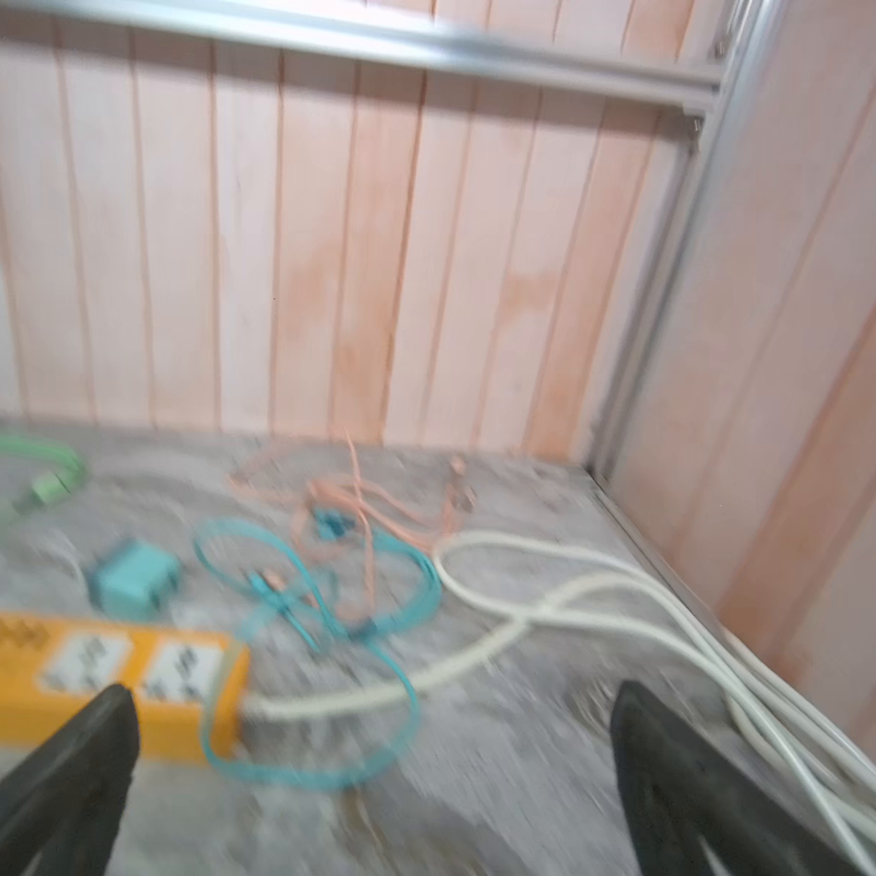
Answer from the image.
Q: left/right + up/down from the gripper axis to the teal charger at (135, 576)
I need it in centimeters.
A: Left 16.7cm; down 14.4cm
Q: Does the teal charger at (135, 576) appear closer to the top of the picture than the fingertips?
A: Yes
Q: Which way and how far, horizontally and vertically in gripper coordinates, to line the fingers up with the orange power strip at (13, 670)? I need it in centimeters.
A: Left 19.3cm; down 13.3cm
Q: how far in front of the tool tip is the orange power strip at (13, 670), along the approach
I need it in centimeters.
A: Around 11.5cm
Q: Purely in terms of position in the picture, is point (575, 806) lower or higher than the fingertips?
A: Lower
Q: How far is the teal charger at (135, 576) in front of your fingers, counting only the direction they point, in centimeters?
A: Around 19.4cm
